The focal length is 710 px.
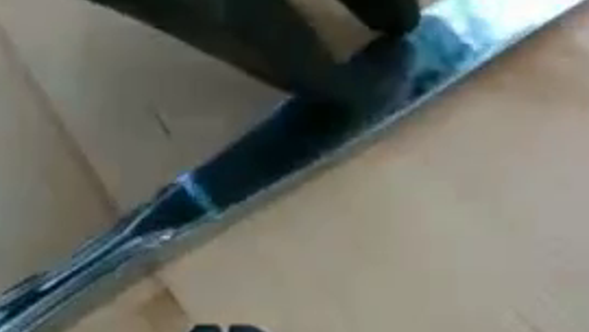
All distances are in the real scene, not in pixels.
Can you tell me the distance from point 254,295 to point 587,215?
70 millimetres

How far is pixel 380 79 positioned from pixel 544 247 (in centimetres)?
4.9

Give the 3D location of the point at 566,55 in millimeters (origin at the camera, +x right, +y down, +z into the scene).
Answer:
(59, -24, 173)

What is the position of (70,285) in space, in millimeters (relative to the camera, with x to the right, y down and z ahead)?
(-50, 26, 152)

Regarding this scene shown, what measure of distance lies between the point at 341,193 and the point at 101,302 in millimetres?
59

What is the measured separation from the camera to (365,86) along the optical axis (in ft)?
0.54

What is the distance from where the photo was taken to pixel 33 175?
6.75 inches

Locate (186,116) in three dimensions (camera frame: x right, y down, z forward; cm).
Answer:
(-2.7, -1.2, 17.2)

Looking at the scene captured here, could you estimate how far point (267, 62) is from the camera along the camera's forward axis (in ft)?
0.45

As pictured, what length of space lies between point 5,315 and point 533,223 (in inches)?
4.56

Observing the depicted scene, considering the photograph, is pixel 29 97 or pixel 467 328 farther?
pixel 29 97

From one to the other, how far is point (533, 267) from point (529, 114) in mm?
36

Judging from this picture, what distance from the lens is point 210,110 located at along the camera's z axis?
0.17m

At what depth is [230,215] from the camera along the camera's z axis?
0.16 metres

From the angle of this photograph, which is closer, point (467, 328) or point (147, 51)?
point (467, 328)

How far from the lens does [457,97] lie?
0.560 ft

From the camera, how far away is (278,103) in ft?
0.56

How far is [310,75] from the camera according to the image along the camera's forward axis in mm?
145

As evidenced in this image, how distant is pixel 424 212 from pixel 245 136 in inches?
1.69

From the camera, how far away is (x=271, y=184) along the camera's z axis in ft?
0.52
